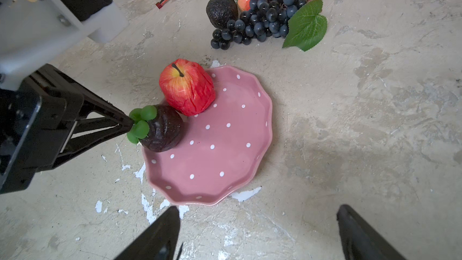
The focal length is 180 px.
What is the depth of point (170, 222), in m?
0.087
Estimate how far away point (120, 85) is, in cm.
37.8
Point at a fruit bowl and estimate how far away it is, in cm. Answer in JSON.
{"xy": [211, 164], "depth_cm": 24.6}
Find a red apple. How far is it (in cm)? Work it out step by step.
Location: (186, 82)
Edges: (168, 103), (205, 71)
Apparent span = √((205 - 168)² + (103 - 71)²) = 49 px
True span ≈ 6.4 cm
Distance from the camera = focal length × true span / apparent span = 180 × 6.4 / 49 = 23.5 cm
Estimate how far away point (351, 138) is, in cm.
22.9
